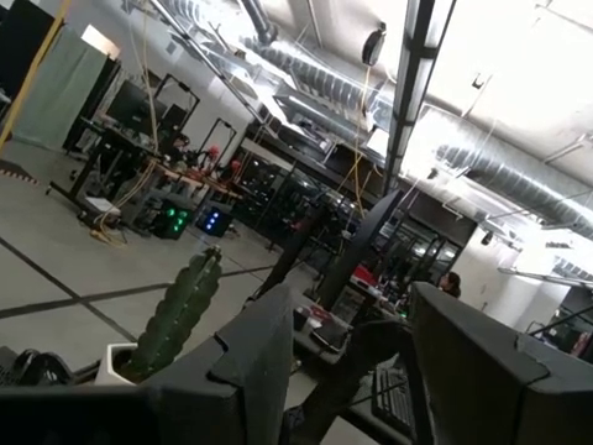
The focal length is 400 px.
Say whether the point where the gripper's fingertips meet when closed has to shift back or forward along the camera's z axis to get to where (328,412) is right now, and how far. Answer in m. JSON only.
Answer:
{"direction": "forward", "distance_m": 0.573}

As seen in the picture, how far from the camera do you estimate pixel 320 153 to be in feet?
18.694

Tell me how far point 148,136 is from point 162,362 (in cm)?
439.9

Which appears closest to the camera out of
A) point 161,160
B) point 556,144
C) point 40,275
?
point 40,275

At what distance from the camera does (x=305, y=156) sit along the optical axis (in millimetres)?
5691

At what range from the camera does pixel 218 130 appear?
5716mm

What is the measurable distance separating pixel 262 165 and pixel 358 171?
4.576 ft

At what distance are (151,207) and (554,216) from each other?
182.02 inches

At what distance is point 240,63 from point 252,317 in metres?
5.966

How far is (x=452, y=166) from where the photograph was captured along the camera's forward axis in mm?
4434

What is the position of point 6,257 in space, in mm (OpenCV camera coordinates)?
(-1963, 239, 2757)

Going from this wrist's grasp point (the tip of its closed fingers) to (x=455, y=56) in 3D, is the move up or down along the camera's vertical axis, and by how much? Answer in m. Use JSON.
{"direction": "up", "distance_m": 1.447}

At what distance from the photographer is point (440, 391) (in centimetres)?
8.5

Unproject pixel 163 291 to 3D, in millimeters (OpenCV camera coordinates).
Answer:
(-1202, 622, 3660)

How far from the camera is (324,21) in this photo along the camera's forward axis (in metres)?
4.206

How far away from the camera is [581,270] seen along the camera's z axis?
15.531ft

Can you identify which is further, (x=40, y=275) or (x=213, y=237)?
(x=213, y=237)

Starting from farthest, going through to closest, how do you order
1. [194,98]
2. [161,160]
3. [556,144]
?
[194,98], [161,160], [556,144]

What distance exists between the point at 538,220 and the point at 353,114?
101.65 inches

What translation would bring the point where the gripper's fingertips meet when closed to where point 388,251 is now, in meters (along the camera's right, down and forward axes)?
(1.200, 0.362, 5.120)

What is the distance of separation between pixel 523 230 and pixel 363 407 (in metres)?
4.769

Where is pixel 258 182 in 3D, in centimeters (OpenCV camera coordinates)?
(-54.2, -58.2, 584.1)

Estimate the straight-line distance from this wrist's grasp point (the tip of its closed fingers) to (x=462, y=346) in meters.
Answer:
0.039

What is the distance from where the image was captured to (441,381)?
8.5 cm

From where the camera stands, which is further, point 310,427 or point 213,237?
point 213,237

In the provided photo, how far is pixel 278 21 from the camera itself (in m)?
4.817

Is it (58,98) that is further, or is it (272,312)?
(58,98)
